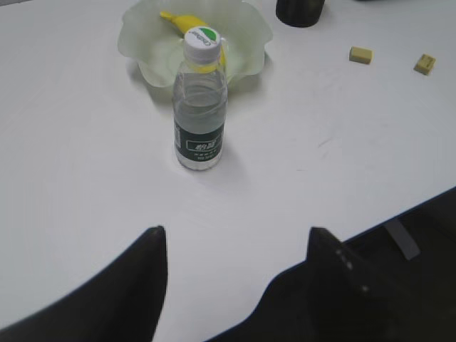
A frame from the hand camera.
> what is distance of the bottle cap @ 203,40 to the camera
1: 58.7cm
2: 29.3cm
2
> Alignment to the bottle cap @ 203,40, two components please: lateral and vertical.
1: 2.5cm to the left; 6.2cm down
2: 2.5cm to the right; 6.2cm down
3: 2.5cm to the left; 6.2cm up
4: 2.5cm to the right; 6.2cm up
3
